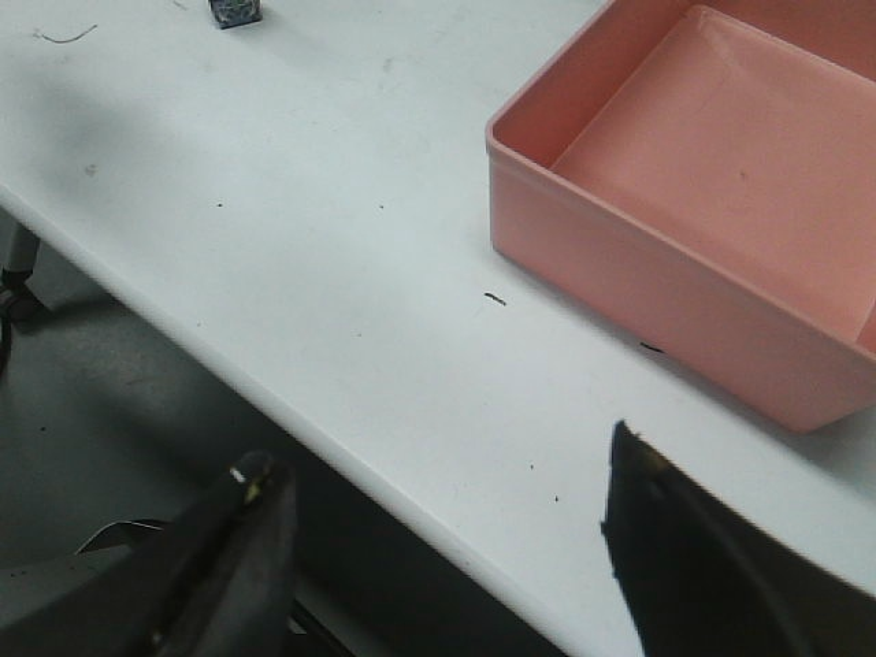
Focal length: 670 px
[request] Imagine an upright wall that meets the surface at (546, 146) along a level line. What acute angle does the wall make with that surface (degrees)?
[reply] 3
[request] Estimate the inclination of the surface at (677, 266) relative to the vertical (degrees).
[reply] 4
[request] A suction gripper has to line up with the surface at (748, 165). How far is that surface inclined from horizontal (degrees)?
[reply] 1
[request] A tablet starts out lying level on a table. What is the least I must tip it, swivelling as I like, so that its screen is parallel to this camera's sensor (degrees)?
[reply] 27
